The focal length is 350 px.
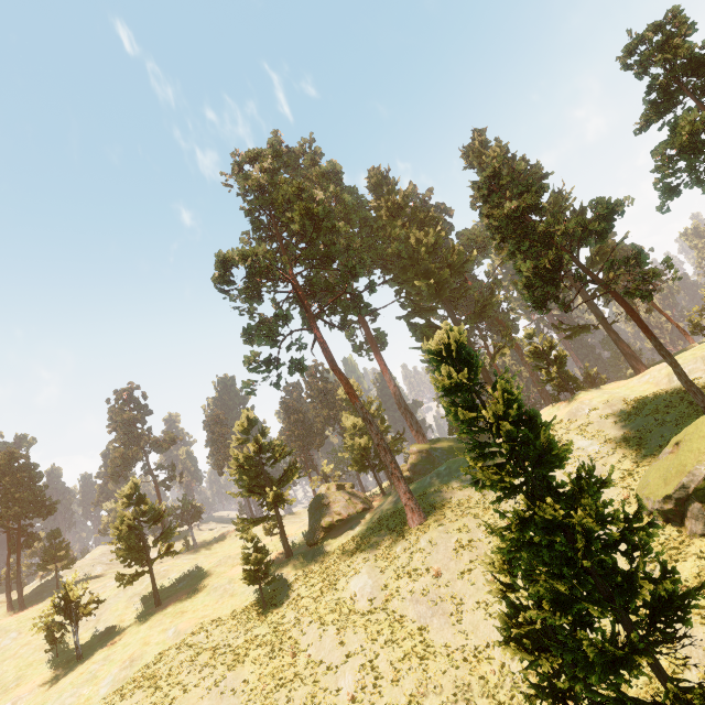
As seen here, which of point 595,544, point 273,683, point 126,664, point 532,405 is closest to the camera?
point 595,544

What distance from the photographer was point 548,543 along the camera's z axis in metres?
11.3

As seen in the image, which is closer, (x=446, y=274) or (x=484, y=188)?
(x=484, y=188)

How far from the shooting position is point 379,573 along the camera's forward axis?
2786 cm

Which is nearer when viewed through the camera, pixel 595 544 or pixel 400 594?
pixel 595 544

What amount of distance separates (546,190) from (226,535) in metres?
73.1

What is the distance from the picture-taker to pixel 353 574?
1133 inches

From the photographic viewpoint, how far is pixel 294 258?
1633 inches

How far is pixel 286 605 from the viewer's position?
29234 millimetres

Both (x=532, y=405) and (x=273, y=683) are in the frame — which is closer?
(x=273, y=683)

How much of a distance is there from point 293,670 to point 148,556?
86.1 feet

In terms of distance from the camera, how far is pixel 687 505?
58.1 ft

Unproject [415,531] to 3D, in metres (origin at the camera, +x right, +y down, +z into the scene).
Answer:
(5.39, 15.23, 29.98)

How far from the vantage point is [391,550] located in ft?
97.6

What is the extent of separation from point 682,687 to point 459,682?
1318cm

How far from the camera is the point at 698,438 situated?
1800 cm

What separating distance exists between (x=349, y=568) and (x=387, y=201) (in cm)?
5237

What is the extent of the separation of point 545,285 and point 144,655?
142ft

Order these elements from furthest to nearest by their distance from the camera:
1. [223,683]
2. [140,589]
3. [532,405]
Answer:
1. [532,405]
2. [140,589]
3. [223,683]

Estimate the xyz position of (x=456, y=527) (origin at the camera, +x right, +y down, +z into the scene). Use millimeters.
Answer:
(8490, 14240, 28750)

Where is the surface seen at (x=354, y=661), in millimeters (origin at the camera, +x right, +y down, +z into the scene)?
(101, 18901, 21562)

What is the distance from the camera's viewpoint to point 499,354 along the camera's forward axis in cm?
4709

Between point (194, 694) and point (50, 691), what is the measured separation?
1703 centimetres
